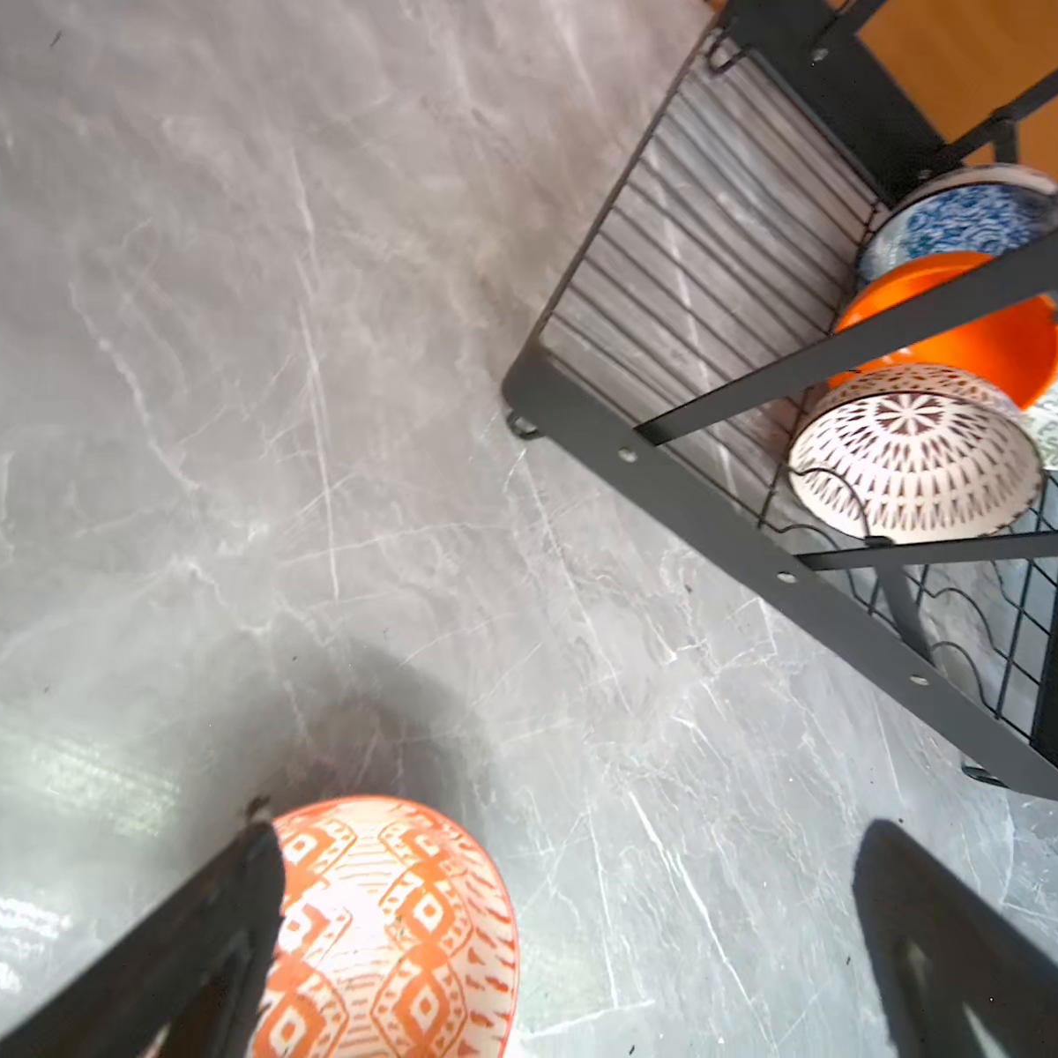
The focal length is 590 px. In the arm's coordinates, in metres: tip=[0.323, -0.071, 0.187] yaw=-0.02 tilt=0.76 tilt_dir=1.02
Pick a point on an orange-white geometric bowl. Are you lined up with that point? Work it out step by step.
Orange-white geometric bowl: pixel (391, 924)
Where the gripper would land if lowered straight down: (387, 717)
Error right in the picture ≈ 0.003 m
Error up in the picture ≈ -0.072 m
Picture right, in the arm's axes = (cos(yaw), sin(yaw)) = (cos(-0.02), sin(-0.02)) = (1.000, -0.020)
Picture up, in the arm's axes = (-sin(yaw), cos(yaw)) = (0.020, 1.000)
Move = error right × picture right + error up × picture up = 0.003 × (1.000, -0.020) + (-0.072) × (0.020, 1.000) = (0.002, -0.072) m
New position = tip + move = (0.323, -0.071) + (0.002, -0.072) = (0.325, -0.143) m
Distance to move = √(0.002² + (-0.072)²) = 0.072 m
Lined up (within 0.02 m)? 0.072 ≥ 0.02, so no
